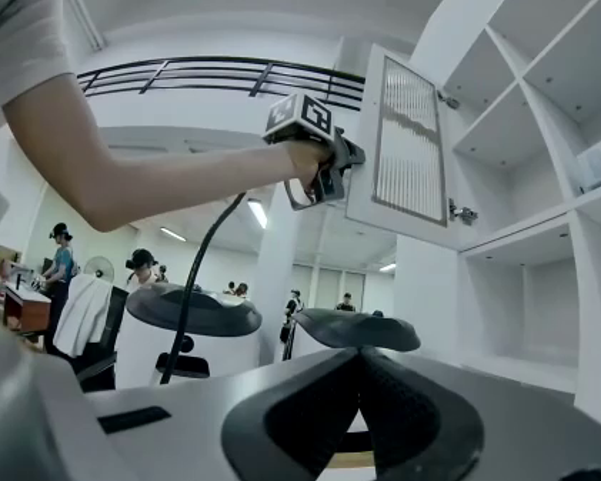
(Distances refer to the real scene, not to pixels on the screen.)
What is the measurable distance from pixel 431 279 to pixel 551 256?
65.7 cm

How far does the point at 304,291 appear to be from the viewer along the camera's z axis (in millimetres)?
5100

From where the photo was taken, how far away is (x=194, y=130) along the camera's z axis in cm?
187.1

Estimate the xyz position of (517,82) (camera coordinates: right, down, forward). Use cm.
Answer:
(42.0, -34.5, 23.8)

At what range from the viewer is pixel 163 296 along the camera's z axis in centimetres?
67.1

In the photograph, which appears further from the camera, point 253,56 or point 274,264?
point 253,56

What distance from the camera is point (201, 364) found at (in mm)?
634

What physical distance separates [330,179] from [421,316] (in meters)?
0.936

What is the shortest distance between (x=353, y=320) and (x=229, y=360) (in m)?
0.446

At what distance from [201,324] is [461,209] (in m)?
0.821

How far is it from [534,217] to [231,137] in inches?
84.06

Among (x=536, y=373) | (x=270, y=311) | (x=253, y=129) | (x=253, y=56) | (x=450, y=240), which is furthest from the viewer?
(x=253, y=56)

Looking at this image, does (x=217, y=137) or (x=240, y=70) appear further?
(x=240, y=70)

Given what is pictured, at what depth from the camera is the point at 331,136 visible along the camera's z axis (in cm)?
28.9

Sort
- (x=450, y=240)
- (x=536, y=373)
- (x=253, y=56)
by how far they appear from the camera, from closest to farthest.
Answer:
(x=536, y=373), (x=450, y=240), (x=253, y=56)

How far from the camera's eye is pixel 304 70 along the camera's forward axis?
2238mm

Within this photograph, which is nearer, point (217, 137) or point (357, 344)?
point (357, 344)

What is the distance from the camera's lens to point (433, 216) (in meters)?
0.430

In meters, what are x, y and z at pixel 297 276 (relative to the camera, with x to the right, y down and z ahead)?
(-0.081, 0.848, 5.191)

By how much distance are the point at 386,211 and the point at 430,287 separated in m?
0.705

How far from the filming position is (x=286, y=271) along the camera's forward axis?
4.849ft

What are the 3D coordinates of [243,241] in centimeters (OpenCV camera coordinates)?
(-137.9, 3.3, 534.4)

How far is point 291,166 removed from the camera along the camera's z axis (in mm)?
289
